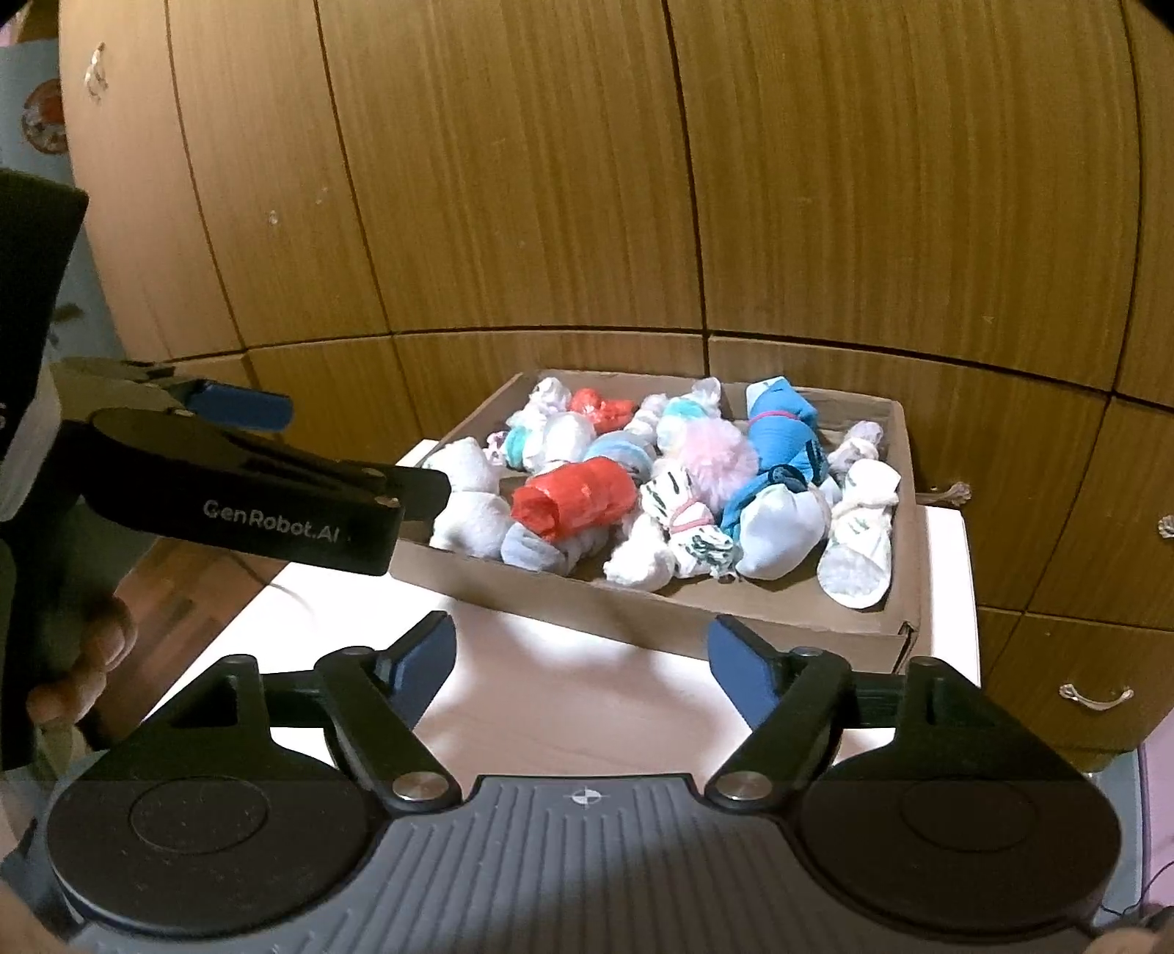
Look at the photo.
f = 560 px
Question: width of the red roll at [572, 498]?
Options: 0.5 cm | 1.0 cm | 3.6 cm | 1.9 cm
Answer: 3.6 cm

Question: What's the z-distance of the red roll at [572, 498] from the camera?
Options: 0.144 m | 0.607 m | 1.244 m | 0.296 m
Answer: 0.296 m

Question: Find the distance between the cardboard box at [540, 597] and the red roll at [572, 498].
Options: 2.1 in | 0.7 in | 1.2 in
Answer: 2.1 in

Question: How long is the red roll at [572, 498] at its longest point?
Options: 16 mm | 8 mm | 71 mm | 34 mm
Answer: 71 mm

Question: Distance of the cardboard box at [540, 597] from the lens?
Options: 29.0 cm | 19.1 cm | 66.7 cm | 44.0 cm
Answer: 29.0 cm

